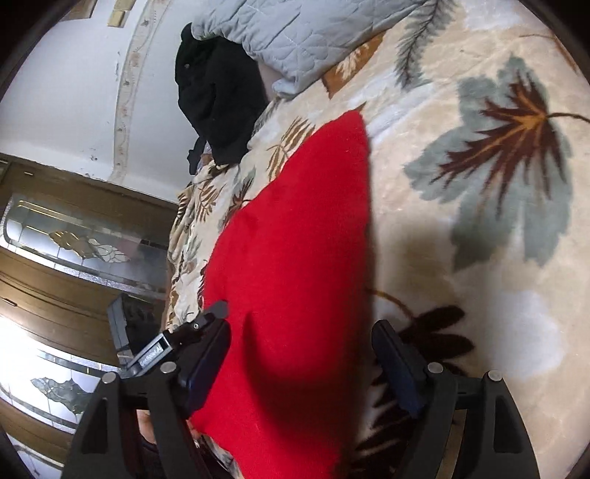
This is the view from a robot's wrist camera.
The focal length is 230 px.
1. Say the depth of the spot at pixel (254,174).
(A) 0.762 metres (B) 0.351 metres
B
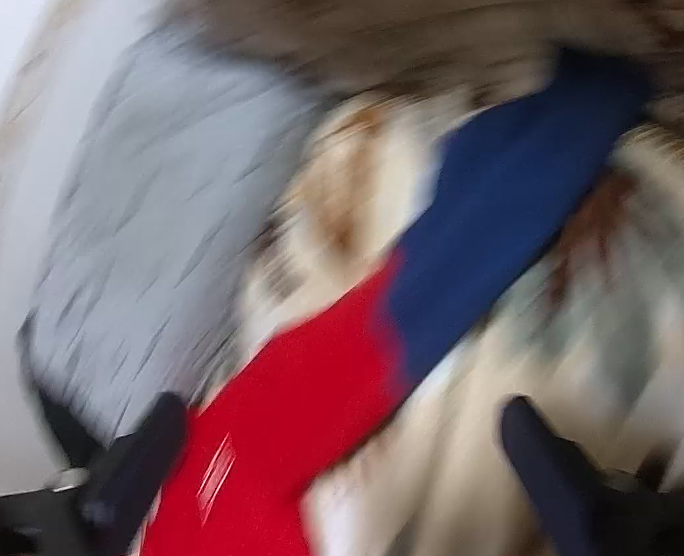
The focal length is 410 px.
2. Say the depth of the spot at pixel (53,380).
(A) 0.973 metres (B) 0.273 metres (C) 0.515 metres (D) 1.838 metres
C
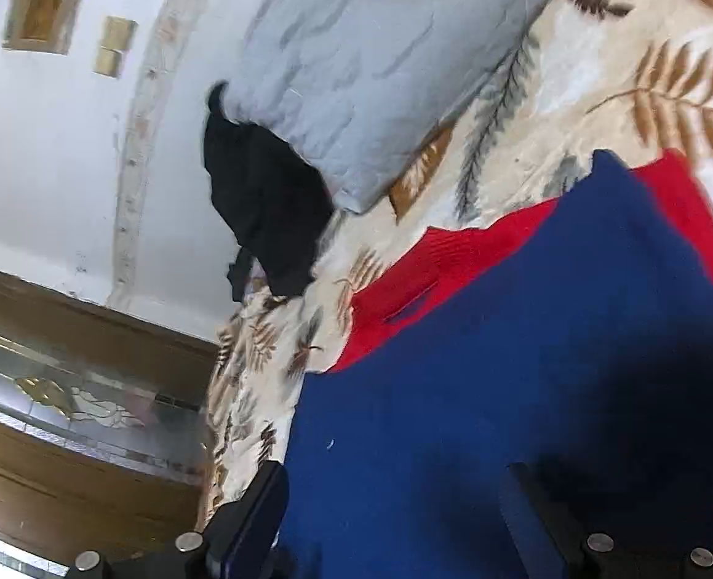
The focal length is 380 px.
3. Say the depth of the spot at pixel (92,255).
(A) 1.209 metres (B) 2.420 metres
A
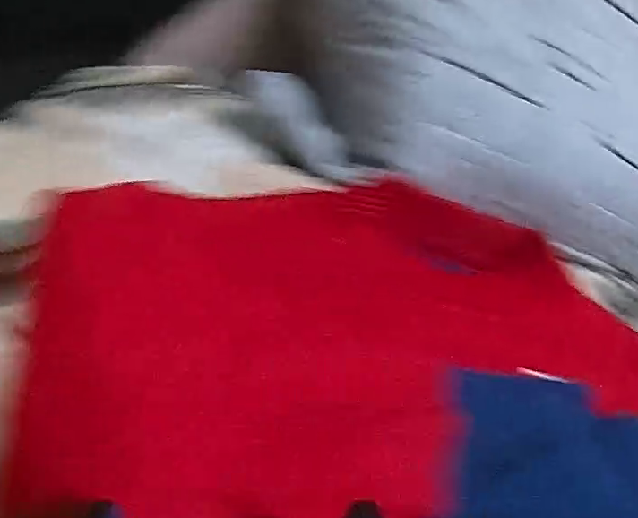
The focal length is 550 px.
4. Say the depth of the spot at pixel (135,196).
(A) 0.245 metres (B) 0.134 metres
A
